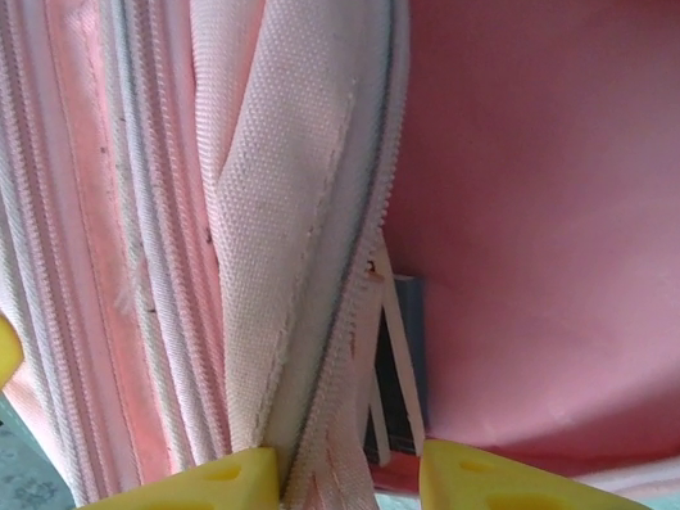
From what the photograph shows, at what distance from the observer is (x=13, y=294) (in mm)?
127

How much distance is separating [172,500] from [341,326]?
0.121 ft

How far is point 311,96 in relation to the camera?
0.081 metres

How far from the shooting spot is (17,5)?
0.110 meters

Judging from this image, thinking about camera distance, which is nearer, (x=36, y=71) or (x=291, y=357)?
(x=291, y=357)

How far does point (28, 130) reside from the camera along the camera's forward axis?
4.51 inches

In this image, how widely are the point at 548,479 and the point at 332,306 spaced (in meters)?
0.043

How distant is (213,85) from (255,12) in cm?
1.4

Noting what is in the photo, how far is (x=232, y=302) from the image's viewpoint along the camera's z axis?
0.089 m

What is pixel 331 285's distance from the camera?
8.6 centimetres

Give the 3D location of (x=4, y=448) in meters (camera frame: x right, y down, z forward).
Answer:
(-0.447, 0.258, 0.653)

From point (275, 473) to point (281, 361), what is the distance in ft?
0.067

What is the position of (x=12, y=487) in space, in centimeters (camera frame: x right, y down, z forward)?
(-43.4, 30.7, 64.6)

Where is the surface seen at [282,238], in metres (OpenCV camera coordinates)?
(-0.010, -0.003, 0.085)

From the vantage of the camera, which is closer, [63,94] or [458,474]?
[458,474]

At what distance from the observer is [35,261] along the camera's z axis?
0.403 feet

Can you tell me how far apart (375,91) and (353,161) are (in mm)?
12

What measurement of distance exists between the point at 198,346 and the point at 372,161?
0.056 metres

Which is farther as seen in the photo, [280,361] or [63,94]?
[63,94]

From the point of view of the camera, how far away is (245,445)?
92 mm

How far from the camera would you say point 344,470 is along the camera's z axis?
0.093 m
